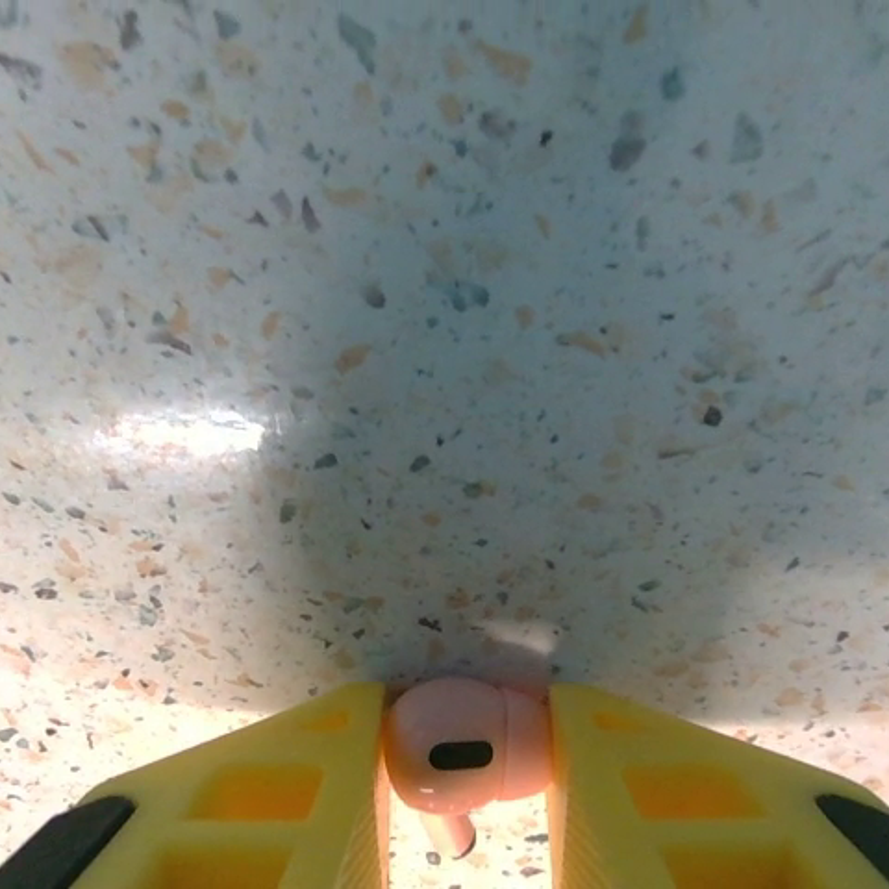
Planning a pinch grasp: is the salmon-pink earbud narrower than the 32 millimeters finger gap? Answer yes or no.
Yes.

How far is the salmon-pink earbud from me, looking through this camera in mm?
Around 84 millimeters.

